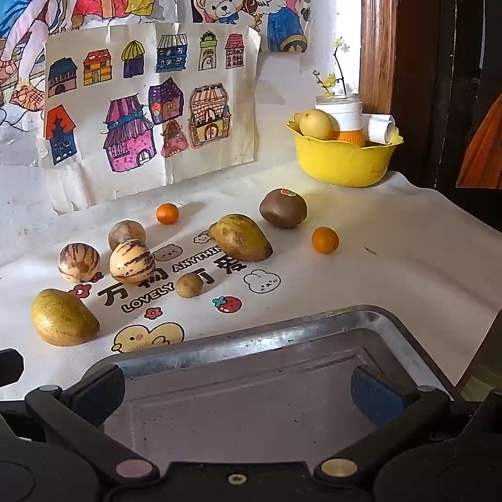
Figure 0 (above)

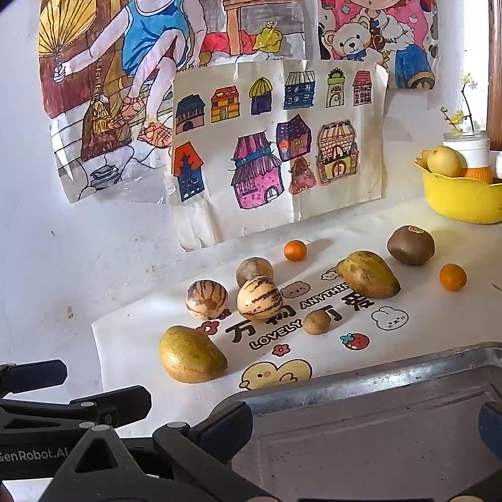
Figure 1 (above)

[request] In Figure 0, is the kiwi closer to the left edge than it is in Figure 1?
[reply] Yes.
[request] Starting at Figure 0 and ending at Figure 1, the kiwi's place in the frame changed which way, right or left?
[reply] Right.
